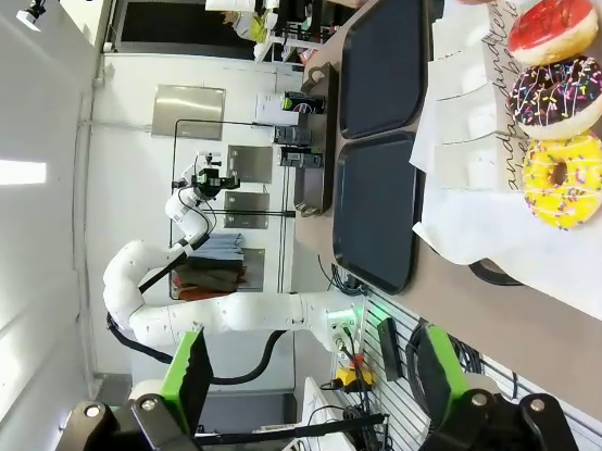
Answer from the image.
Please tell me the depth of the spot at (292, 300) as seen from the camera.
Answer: 1179 mm
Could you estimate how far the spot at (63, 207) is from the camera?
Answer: 3566 mm
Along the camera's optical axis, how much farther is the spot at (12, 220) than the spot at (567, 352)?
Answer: 2242 mm
